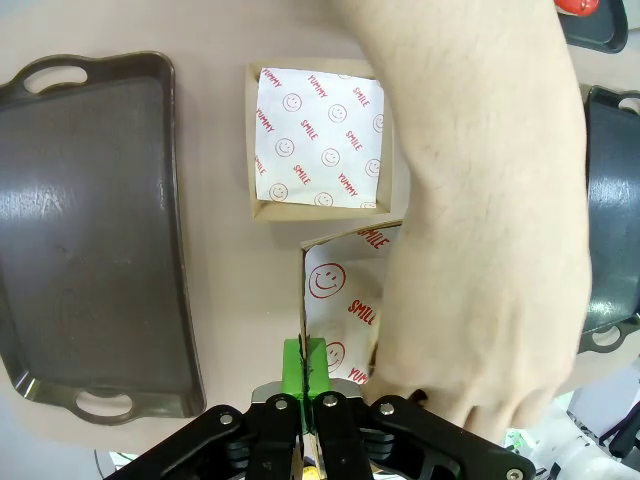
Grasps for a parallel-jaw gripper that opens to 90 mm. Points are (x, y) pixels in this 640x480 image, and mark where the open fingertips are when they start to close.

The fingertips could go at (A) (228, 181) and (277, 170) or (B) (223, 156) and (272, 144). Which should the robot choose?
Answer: A

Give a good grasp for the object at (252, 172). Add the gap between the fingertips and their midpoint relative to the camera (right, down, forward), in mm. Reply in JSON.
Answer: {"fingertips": [[239, 188], [268, 185]], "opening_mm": 28, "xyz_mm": [-57, -58, 340]}

